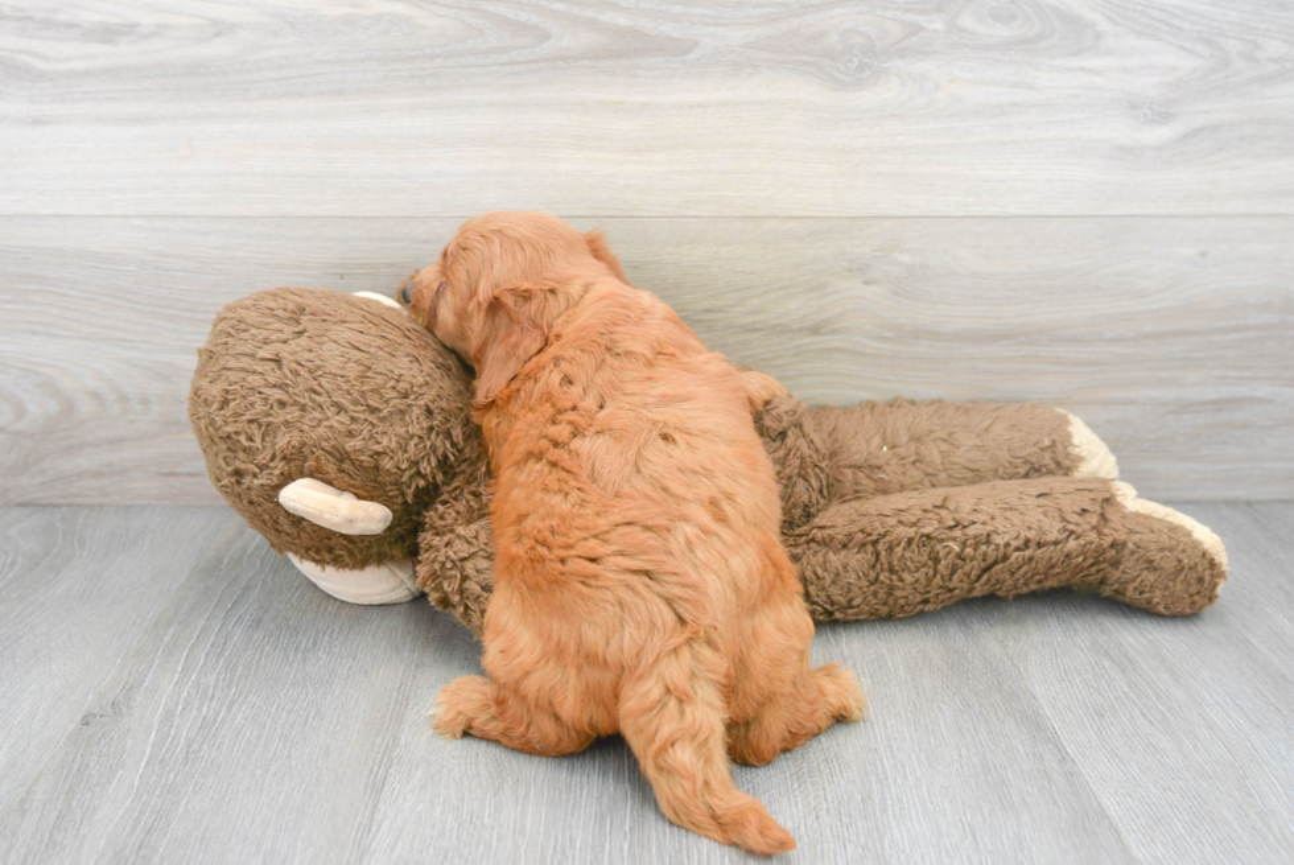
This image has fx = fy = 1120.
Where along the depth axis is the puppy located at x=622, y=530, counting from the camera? About 535 mm
